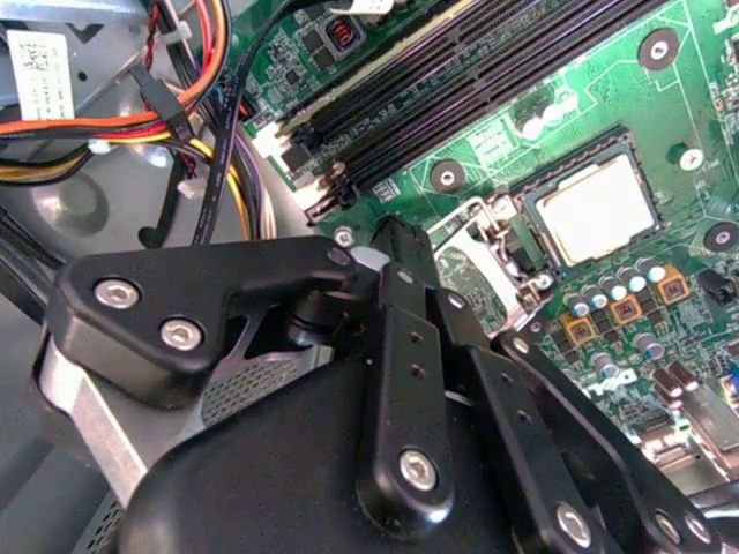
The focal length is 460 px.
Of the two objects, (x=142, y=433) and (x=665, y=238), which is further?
(x=665, y=238)

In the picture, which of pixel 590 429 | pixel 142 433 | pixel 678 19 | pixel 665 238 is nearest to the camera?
pixel 142 433

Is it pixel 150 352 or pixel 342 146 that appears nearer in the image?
pixel 150 352

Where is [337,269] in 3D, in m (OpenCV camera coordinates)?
(-0.007, -0.001, 0.110)

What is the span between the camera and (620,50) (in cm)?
14.3

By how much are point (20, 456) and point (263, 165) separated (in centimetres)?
13.0

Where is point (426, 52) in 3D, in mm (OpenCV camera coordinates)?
(18, -68, 140)

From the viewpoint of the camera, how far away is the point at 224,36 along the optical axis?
0.121m

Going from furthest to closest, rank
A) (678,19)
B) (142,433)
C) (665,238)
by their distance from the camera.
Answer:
(665,238), (678,19), (142,433)

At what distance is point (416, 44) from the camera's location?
0.452 ft

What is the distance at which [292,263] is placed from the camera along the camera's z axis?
103 millimetres

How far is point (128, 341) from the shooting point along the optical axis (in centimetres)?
6.6

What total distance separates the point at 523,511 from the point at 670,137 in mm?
145

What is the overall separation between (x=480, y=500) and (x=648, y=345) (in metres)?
0.151

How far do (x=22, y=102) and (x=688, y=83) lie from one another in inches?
7.73

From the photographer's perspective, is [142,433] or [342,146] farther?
[342,146]

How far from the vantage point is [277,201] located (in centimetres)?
18.0

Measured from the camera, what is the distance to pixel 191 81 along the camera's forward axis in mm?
138

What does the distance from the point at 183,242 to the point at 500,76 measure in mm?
139

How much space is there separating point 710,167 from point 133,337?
187 mm

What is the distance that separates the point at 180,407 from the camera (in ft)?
0.236

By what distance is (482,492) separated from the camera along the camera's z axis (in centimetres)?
7.2

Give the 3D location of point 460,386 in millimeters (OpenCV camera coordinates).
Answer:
(20, 24, 97)
